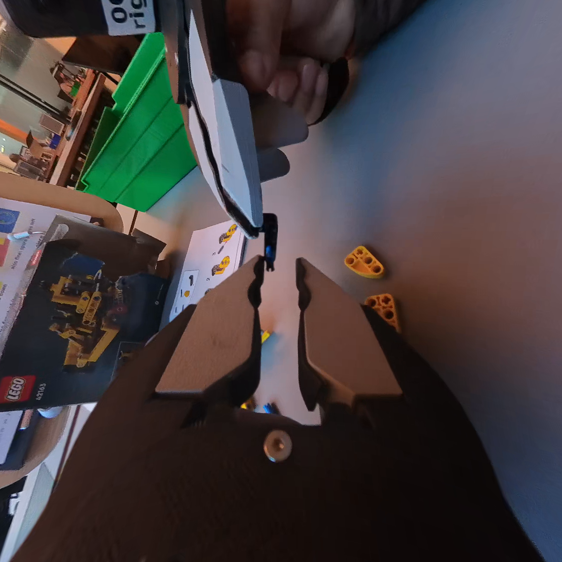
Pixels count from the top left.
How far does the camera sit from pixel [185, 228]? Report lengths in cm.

Pixel [185, 228] sits about 32.7 centimeters away.

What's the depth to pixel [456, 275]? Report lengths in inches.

About 4.7 inches.

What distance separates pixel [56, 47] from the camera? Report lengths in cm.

That's 449.9 centimeters.

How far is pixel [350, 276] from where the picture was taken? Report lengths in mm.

Maybe 155 millimeters.

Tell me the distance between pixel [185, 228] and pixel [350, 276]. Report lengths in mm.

Estimated: 258 millimeters.

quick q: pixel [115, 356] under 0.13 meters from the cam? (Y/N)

N.

